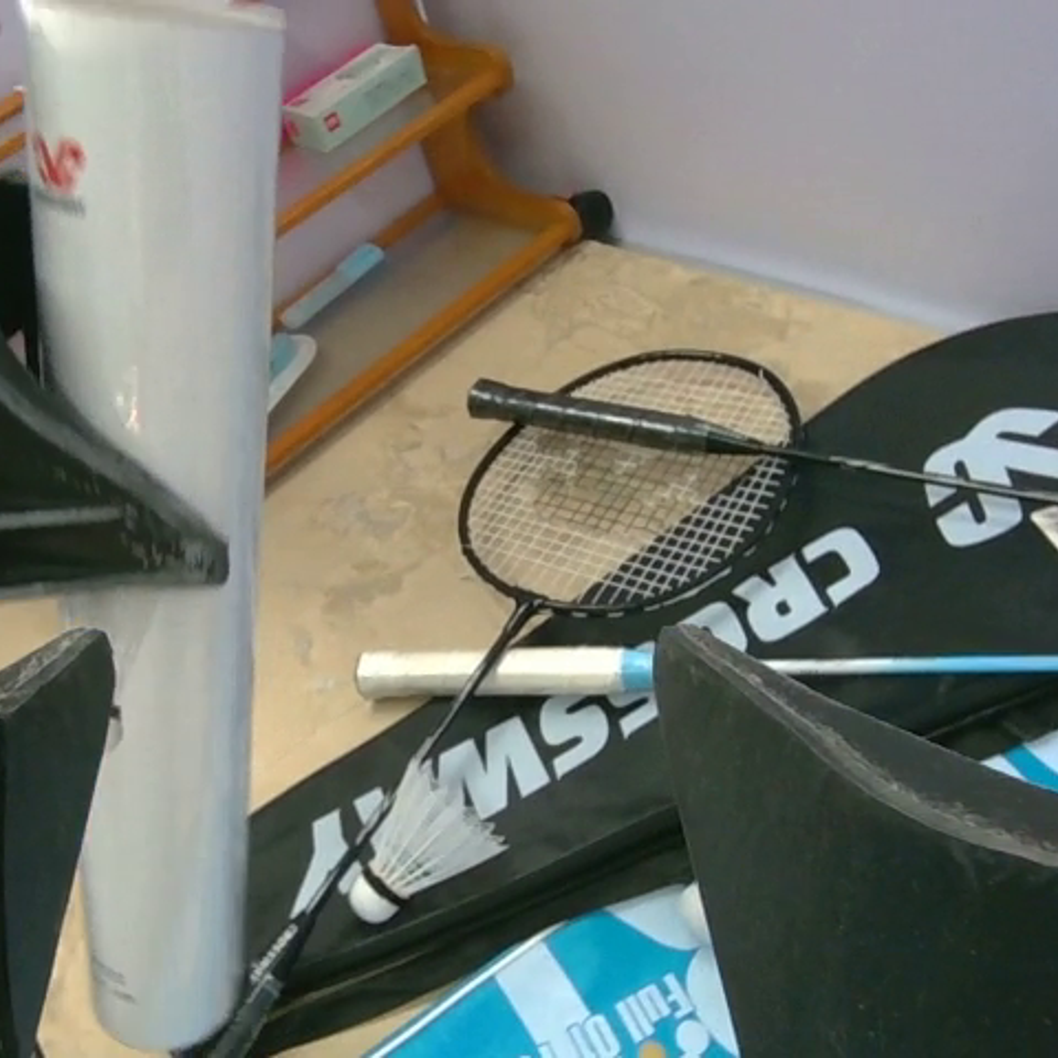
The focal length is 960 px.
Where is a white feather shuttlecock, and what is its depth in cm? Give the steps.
Pixel: (430, 843)
Opposite edges: (354, 909), (462, 801)
Apparent size = √((462 - 354)² + (909 - 801)²) = 153 px
True size ≈ 7.8 cm
Distance from the camera = focal length · true size / apparent size = 960 · 7.8 / 153 = 48.9 cm
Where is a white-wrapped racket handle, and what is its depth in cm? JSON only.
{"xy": [558, 671], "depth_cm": 52.6}
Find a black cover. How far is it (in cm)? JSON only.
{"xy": [558, 759], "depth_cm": 51.6}
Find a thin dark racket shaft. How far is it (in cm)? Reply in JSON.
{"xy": [664, 430], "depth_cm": 59.8}
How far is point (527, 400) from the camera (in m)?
0.658
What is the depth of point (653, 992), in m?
0.416
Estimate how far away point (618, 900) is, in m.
0.445
